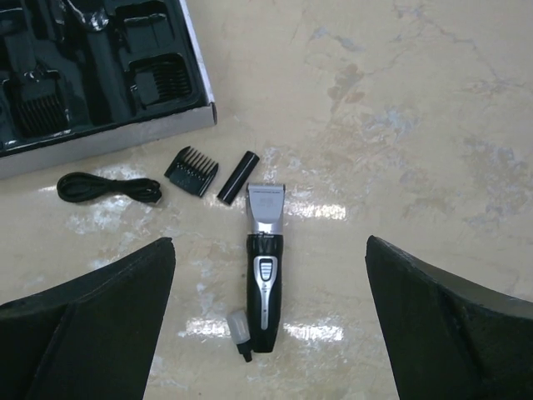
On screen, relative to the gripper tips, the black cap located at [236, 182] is higher.
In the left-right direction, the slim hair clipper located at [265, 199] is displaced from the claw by 0.8 centimetres to the left.
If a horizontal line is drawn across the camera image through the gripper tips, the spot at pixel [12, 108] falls above it.
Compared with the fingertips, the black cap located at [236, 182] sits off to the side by 4.1 centimetres to the left.
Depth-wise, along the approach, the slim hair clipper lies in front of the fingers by 15.2 centimetres.
